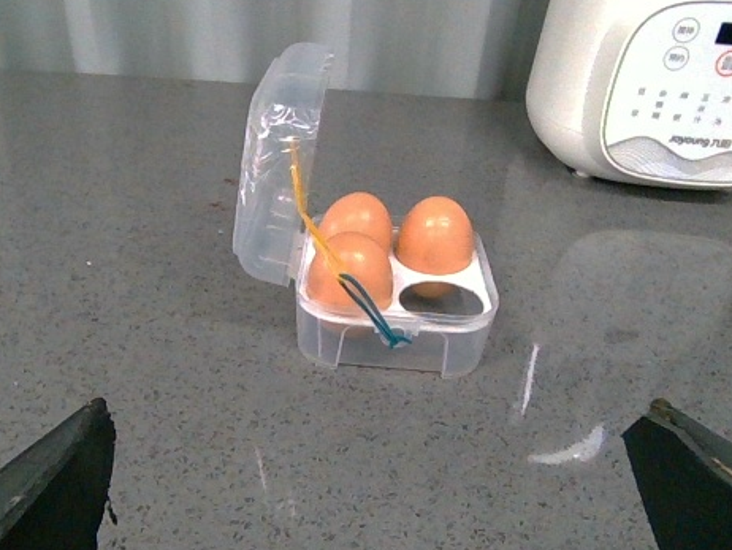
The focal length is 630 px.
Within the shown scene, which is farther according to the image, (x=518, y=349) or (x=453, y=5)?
(x=453, y=5)

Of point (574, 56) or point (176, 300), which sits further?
point (574, 56)

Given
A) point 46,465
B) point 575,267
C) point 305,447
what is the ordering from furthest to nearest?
point 575,267, point 305,447, point 46,465

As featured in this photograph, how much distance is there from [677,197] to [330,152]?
0.30 metres

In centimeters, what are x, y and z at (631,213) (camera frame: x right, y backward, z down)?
(20.8, -51.7, -4.8)

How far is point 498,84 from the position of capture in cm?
75.9

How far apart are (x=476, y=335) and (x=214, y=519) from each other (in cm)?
14.7

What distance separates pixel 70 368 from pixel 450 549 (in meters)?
0.20

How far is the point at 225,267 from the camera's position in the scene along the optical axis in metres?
0.39

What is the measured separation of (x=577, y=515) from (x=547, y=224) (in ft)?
0.90

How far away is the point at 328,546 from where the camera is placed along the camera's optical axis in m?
0.23

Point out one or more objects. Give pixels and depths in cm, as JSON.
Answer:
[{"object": "box", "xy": [442, 352], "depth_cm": 31.1}]

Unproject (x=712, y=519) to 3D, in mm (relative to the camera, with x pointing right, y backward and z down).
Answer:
(46, -86, 32)

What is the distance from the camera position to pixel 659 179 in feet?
1.72

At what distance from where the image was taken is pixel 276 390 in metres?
0.30

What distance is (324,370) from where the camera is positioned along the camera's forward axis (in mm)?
317

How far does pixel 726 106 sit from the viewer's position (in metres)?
0.49

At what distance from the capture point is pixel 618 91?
49.4 centimetres
